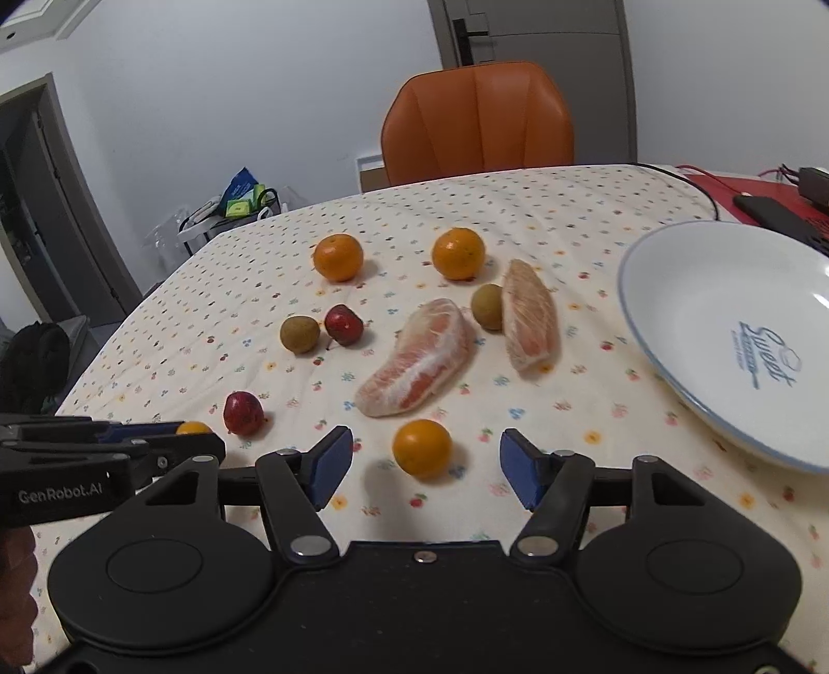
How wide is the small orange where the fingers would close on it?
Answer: 2.7 centimetres
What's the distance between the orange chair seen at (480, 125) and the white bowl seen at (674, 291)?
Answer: 85.5 centimetres
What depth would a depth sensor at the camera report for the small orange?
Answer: 15.8 centimetres
